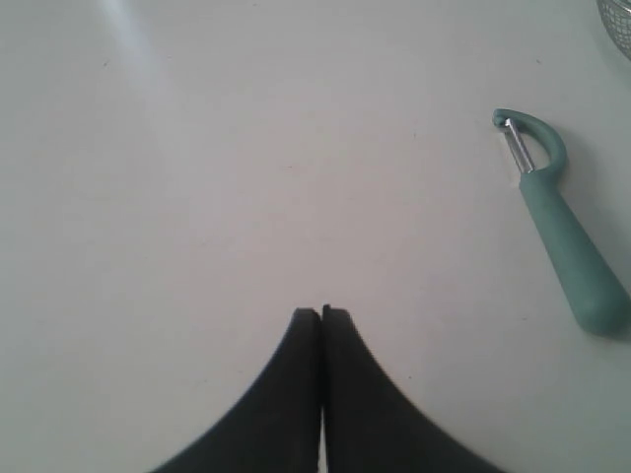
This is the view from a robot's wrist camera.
distance from camera to point 517,22? Tell me briefly.

Maybe 410 millimetres.

What's the camera's distance to point 521,132? Tell me briefly.

That's 319 millimetres.

Work out how far point 199,272 is from the camera's viewpoint. Tell me briefly.

The depth is 274 millimetres.

